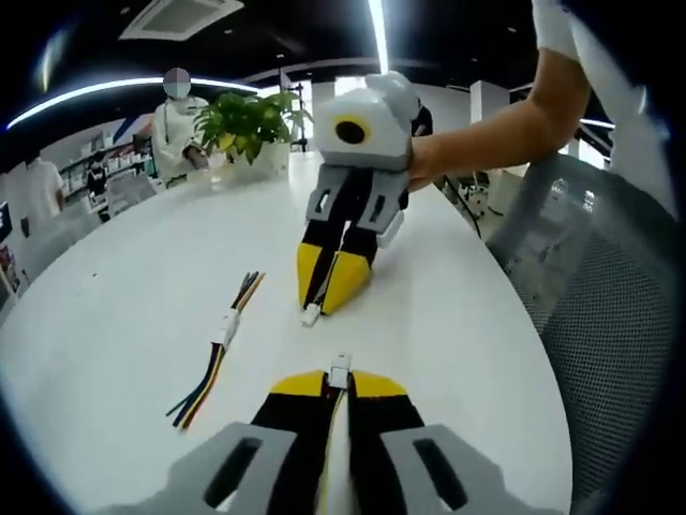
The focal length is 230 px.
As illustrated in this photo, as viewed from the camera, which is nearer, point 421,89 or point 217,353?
point 217,353

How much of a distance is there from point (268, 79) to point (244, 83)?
1.870ft

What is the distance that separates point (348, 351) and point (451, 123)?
18.180ft

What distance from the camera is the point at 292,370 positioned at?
126 mm

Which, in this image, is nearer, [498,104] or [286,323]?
[286,323]

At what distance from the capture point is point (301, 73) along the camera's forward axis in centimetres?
374.8

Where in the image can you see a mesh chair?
(600, 311)

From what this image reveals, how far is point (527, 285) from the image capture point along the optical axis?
189 millimetres

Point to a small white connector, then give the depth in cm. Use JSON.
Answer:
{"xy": [311, 315], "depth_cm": 16.0}

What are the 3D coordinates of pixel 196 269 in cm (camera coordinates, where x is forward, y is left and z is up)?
(22.4, 16.6, -0.4)

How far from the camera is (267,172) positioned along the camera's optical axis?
2.089ft

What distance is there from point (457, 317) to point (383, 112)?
0.538 ft

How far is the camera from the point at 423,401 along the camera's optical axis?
0.106m

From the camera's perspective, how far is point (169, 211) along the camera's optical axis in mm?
460

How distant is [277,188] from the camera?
54.3 cm

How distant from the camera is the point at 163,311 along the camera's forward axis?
16.2 centimetres

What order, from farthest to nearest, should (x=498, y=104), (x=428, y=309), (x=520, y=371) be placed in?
(x=498, y=104) > (x=428, y=309) > (x=520, y=371)

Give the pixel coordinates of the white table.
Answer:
(118, 322)

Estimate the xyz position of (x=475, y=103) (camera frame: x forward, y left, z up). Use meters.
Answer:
(3.377, -3.003, 3.630)

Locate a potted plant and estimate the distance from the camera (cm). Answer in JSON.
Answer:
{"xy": [252, 116], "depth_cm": 51.7}

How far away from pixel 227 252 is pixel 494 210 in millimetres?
3628
